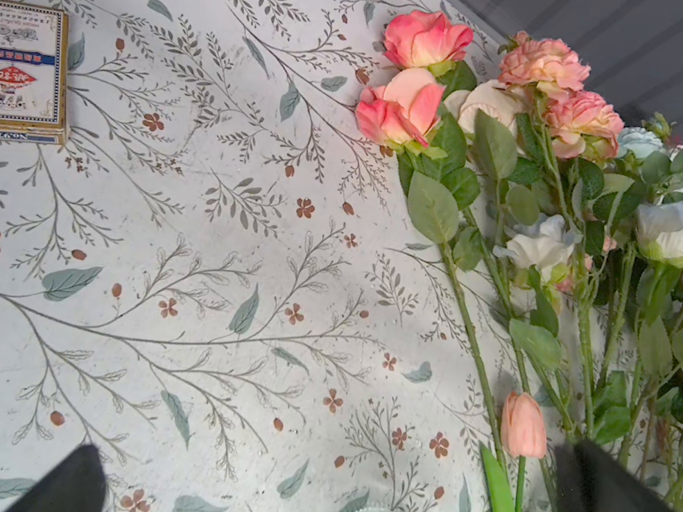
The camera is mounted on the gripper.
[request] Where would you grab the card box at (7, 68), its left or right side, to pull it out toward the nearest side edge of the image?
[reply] Left
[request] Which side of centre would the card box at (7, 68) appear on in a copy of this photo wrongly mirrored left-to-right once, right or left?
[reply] Right
